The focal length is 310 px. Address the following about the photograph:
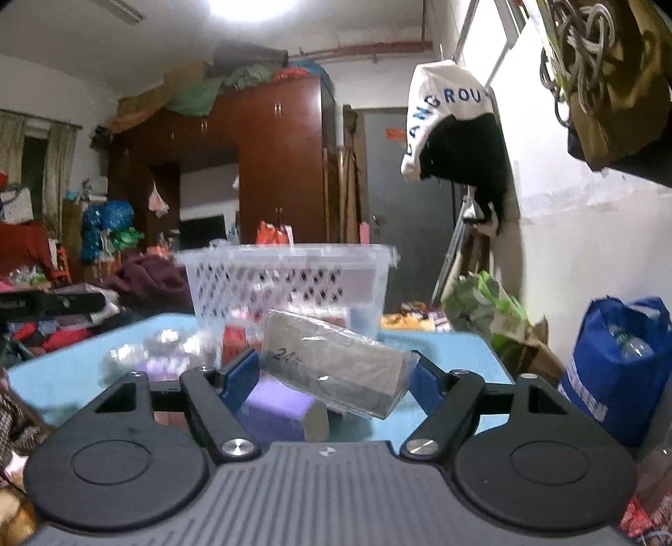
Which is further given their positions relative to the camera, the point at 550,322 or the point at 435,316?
the point at 435,316

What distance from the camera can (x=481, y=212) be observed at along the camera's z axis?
49.76 inches

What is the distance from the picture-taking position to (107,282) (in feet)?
3.488

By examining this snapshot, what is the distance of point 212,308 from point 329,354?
12.19 inches

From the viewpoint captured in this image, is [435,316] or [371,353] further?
[435,316]

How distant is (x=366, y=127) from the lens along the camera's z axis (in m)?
2.647

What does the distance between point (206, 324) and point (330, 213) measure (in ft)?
7.489

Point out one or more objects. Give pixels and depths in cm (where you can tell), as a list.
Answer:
- grey film-wrapped packet [336,363]
- hanging jacket [449,109]: 117.1 cm
- white basket [289,276]: 34.0 cm
- lilac box [279,408]
- blue table [444,348]: 39.0 cm

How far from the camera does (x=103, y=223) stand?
2562 millimetres

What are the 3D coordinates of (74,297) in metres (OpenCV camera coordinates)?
(-0.197, 0.017, 0.174)

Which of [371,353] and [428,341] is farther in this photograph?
[428,341]

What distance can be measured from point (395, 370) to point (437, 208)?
9.071 ft

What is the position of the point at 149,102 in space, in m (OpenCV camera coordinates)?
(-2.071, -1.908, 2.651)

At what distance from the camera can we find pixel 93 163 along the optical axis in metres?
2.869

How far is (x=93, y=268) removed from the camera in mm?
2519

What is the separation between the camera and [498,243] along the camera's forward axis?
1.370 metres

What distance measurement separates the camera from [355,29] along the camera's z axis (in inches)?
99.02

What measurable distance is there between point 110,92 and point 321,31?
2.887 m
